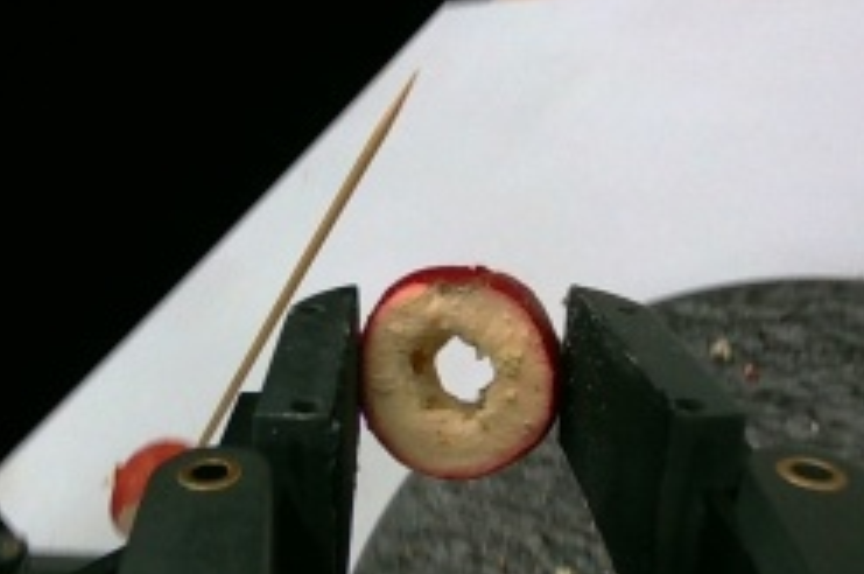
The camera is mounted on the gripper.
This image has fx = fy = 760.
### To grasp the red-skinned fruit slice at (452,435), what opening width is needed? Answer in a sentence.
In reality, the red-skinned fruit slice at (452,435) is 22 mm wide.

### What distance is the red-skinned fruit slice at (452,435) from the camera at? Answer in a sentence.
From where the picture was taken, the red-skinned fruit slice at (452,435) is about 86 mm away.

